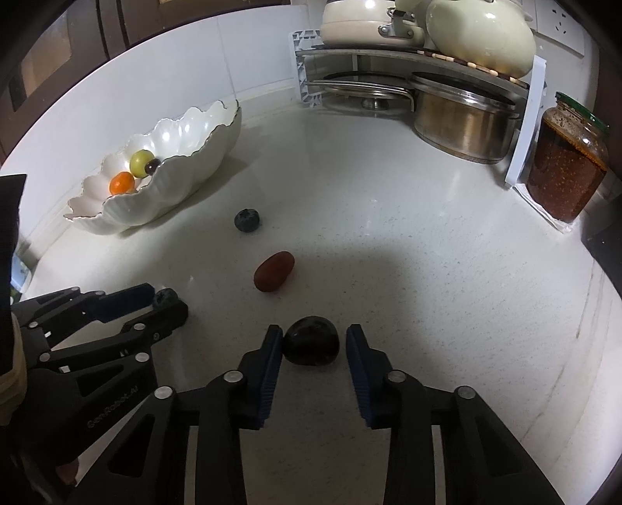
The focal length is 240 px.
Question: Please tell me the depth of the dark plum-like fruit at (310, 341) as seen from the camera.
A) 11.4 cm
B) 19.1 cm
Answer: A) 11.4 cm

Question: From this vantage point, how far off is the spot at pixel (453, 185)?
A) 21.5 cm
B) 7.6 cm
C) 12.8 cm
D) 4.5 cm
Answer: A) 21.5 cm

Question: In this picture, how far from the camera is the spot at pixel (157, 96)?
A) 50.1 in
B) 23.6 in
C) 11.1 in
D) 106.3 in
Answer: C) 11.1 in

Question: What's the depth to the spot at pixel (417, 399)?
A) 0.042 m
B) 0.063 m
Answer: B) 0.063 m

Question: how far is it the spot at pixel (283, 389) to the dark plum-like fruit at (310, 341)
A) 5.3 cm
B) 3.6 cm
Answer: B) 3.6 cm

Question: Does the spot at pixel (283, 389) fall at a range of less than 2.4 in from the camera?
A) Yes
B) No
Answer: B) No

